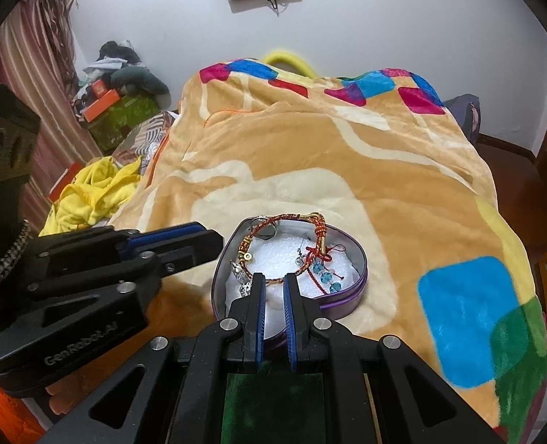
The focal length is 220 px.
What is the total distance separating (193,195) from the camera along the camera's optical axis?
0.243 meters

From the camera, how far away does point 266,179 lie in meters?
0.234

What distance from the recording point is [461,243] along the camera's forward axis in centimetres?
13.9

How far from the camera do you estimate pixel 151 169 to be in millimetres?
498

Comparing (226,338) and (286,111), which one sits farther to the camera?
(286,111)

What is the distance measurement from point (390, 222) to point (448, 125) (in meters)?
0.435

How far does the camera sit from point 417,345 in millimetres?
105

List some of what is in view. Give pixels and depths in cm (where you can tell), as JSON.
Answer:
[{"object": "red-and-gold braided bracelet", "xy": [277, 219]}, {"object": "orange patterned blanket", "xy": [313, 160], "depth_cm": 22.9}, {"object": "purple heart-shaped tin", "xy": [362, 272], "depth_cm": 12.3}]

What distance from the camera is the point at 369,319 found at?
12.9 cm

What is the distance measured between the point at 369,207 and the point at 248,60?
2.172 feet

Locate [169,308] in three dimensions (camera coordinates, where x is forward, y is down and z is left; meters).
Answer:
(0.159, 0.070, 0.084)

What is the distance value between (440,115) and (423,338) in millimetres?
536

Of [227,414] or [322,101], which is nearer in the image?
[227,414]

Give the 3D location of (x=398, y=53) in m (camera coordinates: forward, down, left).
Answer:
(0.851, -0.959, -0.712)

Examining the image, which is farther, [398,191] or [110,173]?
[110,173]

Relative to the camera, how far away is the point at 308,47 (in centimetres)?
99.5

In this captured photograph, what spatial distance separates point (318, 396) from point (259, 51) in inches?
59.11

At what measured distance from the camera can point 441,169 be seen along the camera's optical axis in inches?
8.18
